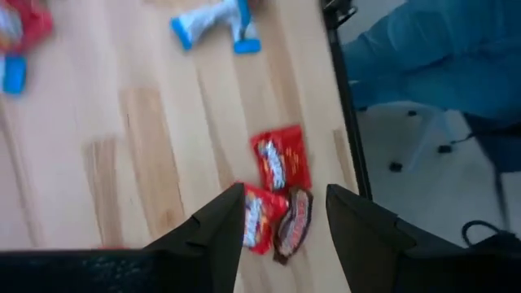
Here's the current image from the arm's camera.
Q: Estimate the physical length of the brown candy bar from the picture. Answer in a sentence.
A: A ruler laid along the brown candy bar would read about 9.0 centimetres.
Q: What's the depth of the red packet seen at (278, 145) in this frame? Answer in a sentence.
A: The camera sees the red packet seen at (278, 145) at a depth of 32.5 centimetres.
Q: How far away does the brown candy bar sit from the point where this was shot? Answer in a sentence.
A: The estimated depth of the brown candy bar from the camera is 30.6 centimetres.
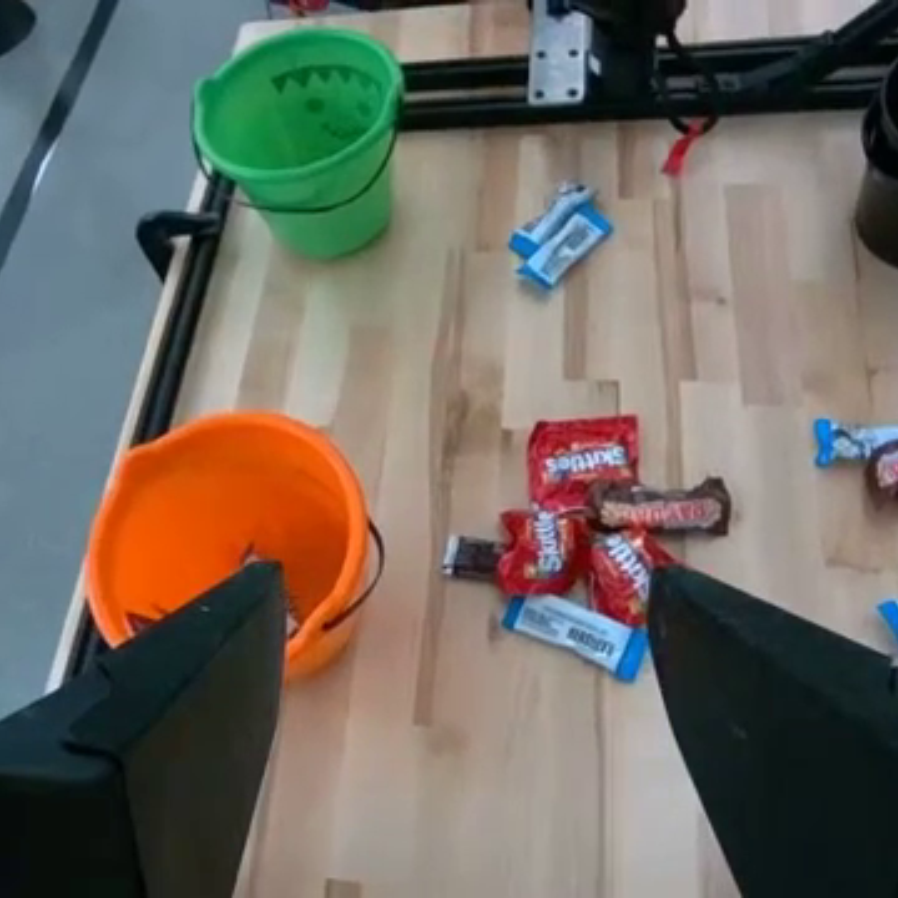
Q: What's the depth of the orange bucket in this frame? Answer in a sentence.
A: The camera sees the orange bucket at a depth of 54.7 centimetres.
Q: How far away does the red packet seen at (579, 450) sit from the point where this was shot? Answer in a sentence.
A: The estimated depth of the red packet seen at (579, 450) from the camera is 59.0 centimetres.
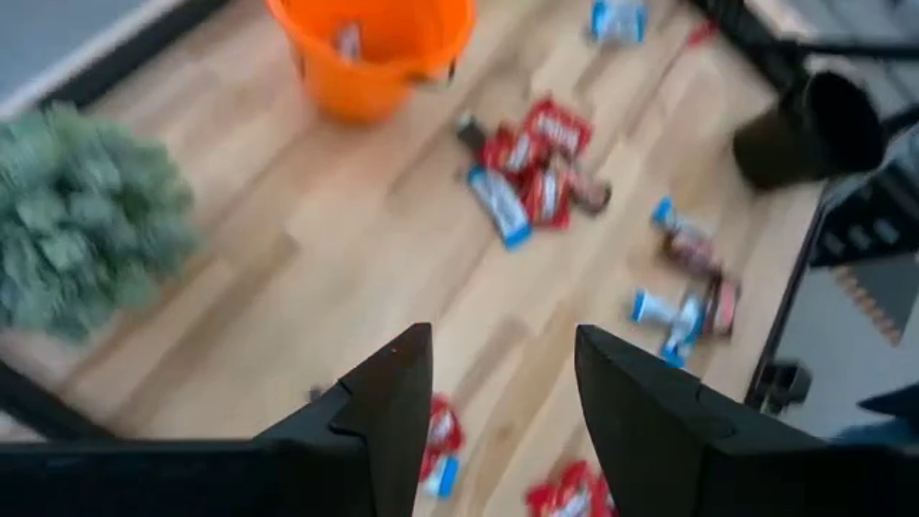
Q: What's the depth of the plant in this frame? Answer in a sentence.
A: The camera sees the plant at a depth of 26.9 centimetres.
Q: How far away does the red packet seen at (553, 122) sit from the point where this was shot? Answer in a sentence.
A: The estimated depth of the red packet seen at (553, 122) from the camera is 54.6 centimetres.
